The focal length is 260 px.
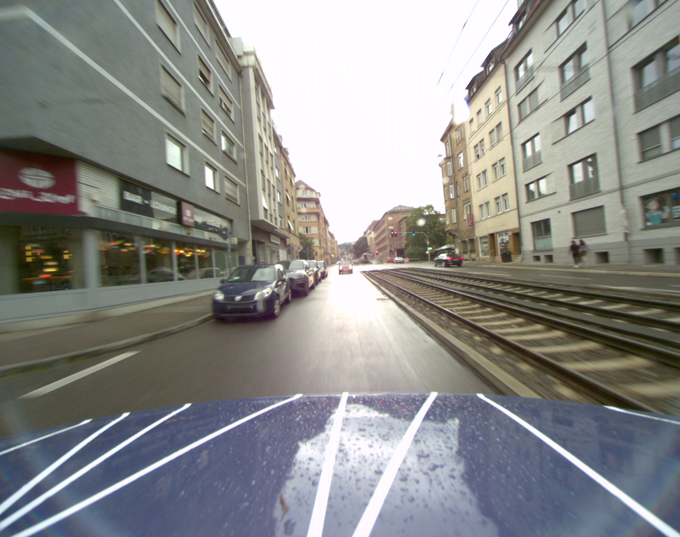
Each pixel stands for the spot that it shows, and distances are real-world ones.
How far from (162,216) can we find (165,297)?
3150 millimetres

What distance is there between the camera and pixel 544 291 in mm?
9146

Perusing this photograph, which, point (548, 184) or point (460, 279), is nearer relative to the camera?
point (460, 279)

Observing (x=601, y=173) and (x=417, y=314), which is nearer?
(x=417, y=314)

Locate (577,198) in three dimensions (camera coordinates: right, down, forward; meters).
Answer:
(16.27, -4.80, 17.47)

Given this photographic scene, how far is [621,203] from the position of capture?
48.0 ft

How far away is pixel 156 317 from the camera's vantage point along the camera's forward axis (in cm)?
812

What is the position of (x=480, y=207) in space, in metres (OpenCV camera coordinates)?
(16.57, -7.14, 30.39)

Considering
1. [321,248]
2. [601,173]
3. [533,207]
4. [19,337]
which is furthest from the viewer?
[321,248]

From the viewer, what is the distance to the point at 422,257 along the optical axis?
224 feet

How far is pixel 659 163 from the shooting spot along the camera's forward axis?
41.5 ft

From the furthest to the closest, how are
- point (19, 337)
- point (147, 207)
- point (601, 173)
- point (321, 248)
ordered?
point (321, 248) → point (601, 173) → point (147, 207) → point (19, 337)

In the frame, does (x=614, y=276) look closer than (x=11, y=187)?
No

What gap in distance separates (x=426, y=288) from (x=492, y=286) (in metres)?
2.95

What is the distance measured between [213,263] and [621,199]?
901 inches

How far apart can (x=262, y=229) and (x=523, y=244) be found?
23.2 meters

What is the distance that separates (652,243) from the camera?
13339mm

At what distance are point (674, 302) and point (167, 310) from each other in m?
14.2

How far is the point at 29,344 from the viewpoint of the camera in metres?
5.71

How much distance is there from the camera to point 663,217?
1290cm

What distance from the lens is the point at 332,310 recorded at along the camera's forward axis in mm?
8901

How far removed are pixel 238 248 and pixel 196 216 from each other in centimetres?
394

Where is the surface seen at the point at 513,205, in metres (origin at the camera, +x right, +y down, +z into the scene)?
(16.48, -5.95, 24.30)
